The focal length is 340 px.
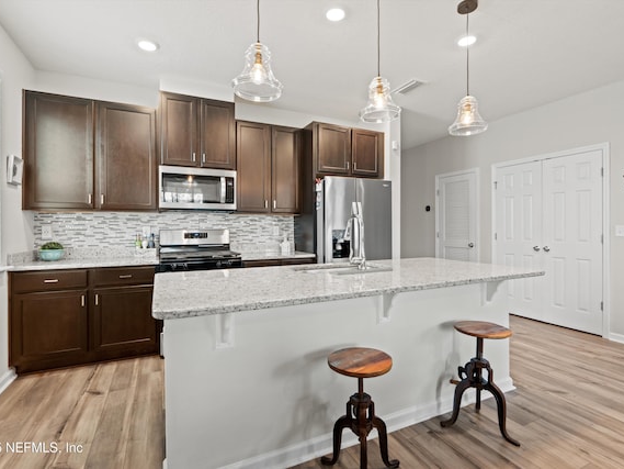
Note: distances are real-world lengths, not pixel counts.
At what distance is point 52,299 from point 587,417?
397 cm

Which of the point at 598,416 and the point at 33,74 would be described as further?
the point at 33,74

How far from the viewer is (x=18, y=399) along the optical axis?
2.37 m

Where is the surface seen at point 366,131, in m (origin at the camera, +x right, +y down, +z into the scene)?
(0.69, -1.29, 4.23)

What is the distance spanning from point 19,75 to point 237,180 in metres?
2.03

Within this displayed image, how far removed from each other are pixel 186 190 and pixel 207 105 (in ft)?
2.95

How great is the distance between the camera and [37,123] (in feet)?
9.98

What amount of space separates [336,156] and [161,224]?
2.13 m

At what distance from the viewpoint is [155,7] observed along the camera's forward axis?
227 cm

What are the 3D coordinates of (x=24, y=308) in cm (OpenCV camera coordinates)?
(-231, 59, 273)

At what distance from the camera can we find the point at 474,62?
3043mm

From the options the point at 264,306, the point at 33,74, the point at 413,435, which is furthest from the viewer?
the point at 33,74

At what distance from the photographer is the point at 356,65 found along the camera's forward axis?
310 centimetres

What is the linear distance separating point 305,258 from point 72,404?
2351 millimetres

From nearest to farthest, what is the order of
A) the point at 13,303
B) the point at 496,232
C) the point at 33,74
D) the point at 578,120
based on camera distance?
1. the point at 13,303
2. the point at 33,74
3. the point at 578,120
4. the point at 496,232

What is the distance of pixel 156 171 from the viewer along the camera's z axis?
344 centimetres

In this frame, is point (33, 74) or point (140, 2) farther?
point (33, 74)

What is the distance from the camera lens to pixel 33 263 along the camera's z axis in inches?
117

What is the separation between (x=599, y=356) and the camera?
3.10 meters

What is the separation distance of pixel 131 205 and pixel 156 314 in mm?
2567

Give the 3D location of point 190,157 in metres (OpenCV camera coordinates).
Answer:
(-1.24, -0.78, 3.45)

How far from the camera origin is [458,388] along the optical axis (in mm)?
2001

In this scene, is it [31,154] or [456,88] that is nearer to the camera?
[31,154]
